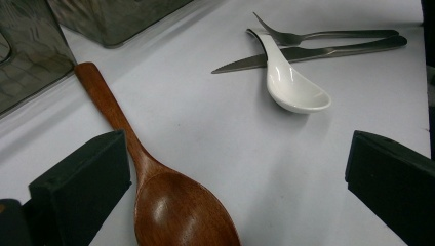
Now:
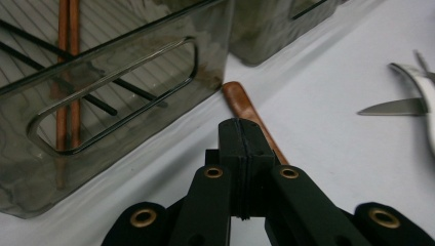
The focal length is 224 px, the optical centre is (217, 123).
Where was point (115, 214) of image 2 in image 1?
out of view
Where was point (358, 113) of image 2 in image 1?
[212, 72]
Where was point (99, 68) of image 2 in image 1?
moved
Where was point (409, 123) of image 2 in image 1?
[258, 73]
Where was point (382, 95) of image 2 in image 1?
[236, 55]
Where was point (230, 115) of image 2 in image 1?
[83, 92]
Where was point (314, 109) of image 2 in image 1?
[170, 75]
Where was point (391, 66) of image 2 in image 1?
[248, 31]
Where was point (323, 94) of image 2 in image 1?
[181, 62]
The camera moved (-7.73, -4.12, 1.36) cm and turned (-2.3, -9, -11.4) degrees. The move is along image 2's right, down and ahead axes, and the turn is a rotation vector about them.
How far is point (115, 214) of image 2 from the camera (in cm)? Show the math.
Match in image 1: out of view, so can't triangulate
Depth by eye ≈ 12.3 cm
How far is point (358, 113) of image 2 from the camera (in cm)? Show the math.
Match in image 1: (212, 72)
Lens distortion: small
Without the rotation = (212, 72) rotated by (2.3, 9, 11.4) degrees = (259, 65)
Disparity in x = 259 − 358 = -99 px
Pixels from centre = 259 − 217 = 42 px
Depth = (focal length × move right − pixels from centre × move ahead) / disparity = (224 × (-7.73) − 42 × 1.36) / (-99) = (-1731.52 − 57.12) / (-99) = -1788.64 / (-99) = 18.1 cm
